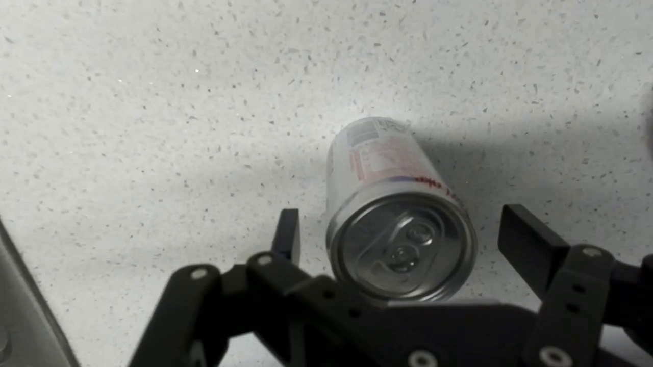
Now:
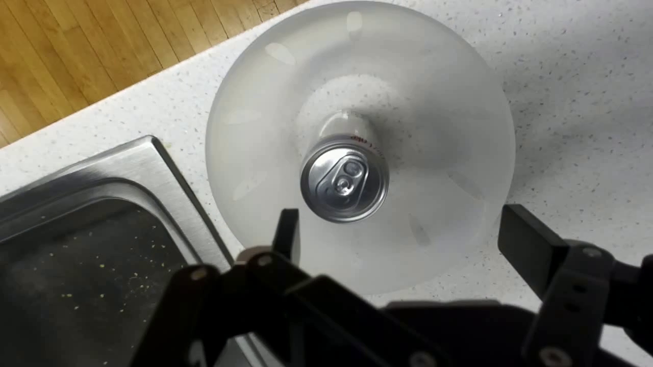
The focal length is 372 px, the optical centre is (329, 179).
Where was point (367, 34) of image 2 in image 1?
out of view
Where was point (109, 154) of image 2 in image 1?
out of view
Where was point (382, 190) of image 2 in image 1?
moved
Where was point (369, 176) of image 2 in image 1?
moved
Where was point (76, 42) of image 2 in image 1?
out of view
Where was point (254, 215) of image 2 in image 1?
out of view
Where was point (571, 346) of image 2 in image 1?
on the gripper
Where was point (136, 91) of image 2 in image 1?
out of view
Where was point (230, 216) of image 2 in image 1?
out of view
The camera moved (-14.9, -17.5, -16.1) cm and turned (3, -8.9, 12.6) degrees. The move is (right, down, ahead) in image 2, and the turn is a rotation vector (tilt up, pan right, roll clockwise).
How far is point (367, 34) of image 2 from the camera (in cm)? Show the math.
In image 1: out of view, so can't triangulate
Estimated depth ≈ 25.6 cm
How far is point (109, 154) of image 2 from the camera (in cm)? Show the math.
In image 1: out of view, so can't triangulate
Estimated depth ≈ 34.2 cm
